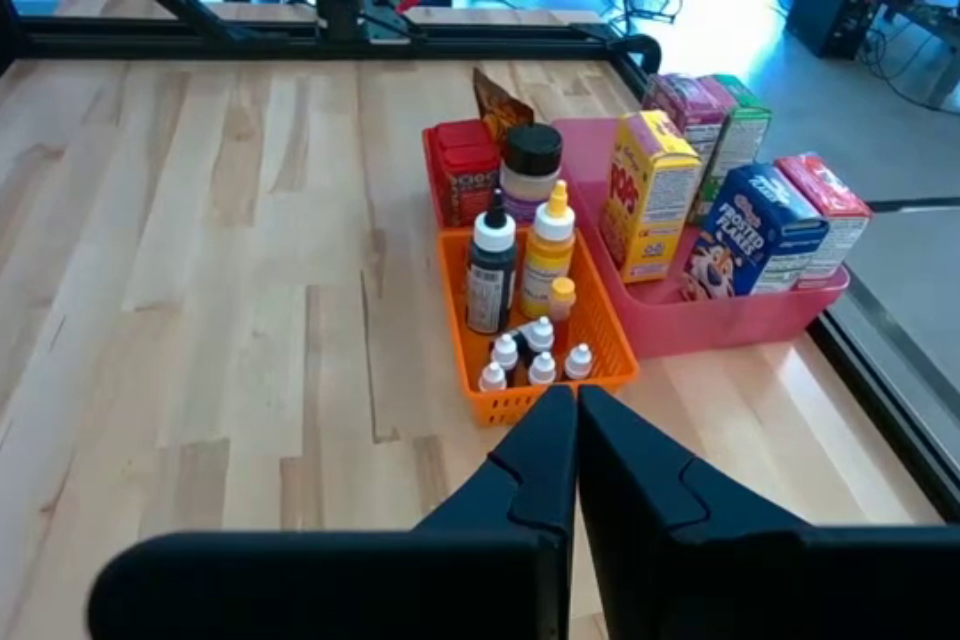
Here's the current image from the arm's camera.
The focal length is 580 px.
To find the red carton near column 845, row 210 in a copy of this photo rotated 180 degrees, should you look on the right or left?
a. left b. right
a. left
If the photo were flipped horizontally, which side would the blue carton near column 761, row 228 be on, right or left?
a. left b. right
a. left
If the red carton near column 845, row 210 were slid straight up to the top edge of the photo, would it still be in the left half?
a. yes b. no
b. no
